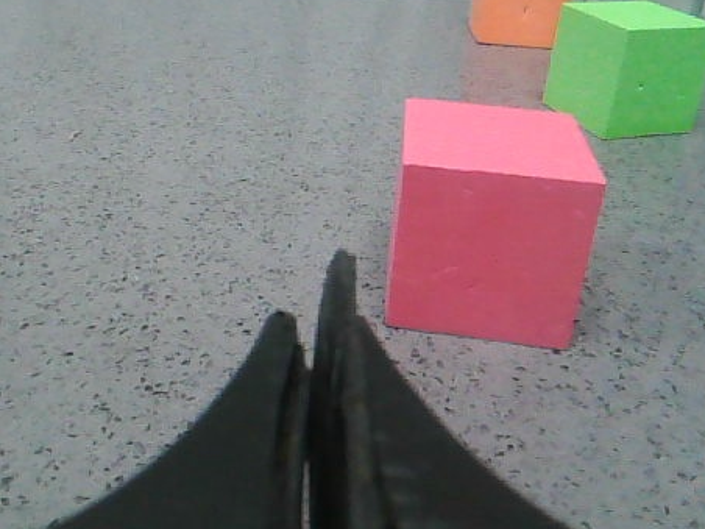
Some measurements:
how far away is point (347, 133) from the camera in this shot
Tell me briefly. Answer: About 0.404 metres from the camera.
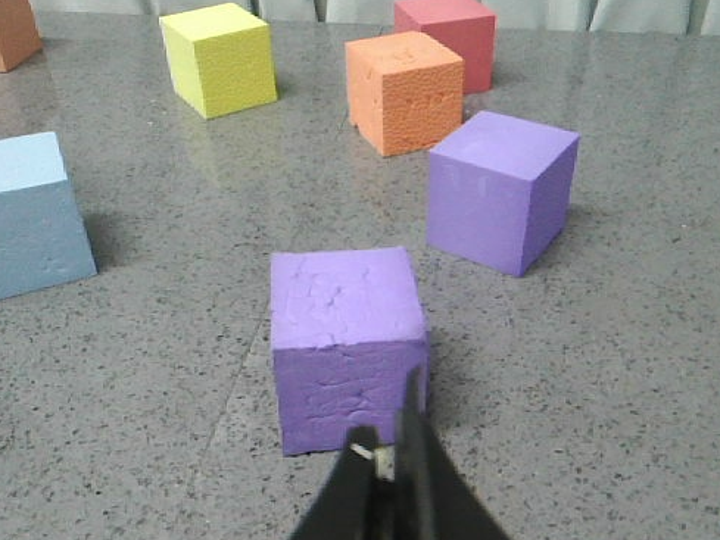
how far away is point (660, 43) from the camera in this shot
Tell me briefly. Answer: About 0.656 metres from the camera.
